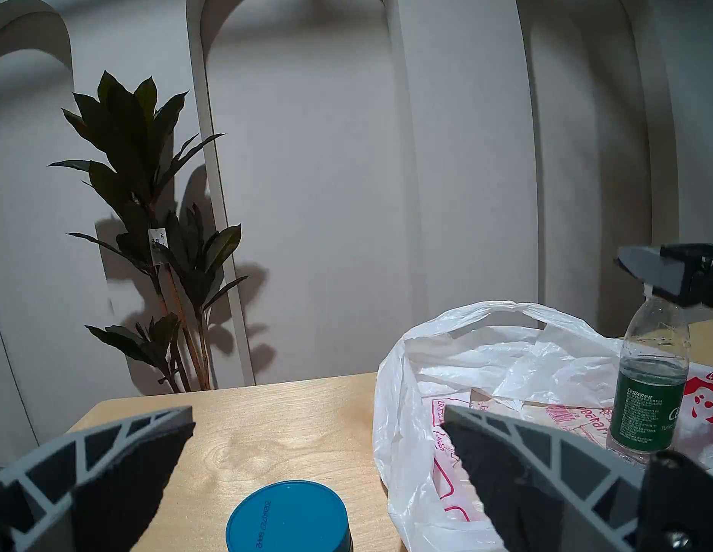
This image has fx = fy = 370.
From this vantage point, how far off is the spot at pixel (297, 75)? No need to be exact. 5 feet
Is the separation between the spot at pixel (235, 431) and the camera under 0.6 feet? no
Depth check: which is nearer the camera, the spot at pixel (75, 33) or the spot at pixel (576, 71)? the spot at pixel (75, 33)
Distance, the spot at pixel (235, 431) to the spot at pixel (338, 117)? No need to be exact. 5 feet
